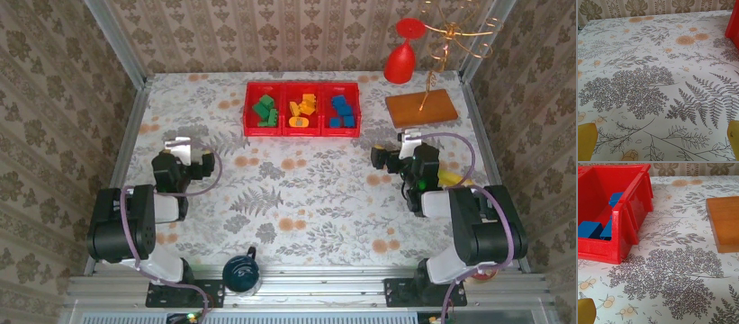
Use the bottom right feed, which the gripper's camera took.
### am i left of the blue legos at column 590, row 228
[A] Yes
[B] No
[B]

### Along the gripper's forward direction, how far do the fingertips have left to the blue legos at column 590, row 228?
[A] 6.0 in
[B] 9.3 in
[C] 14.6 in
[A]

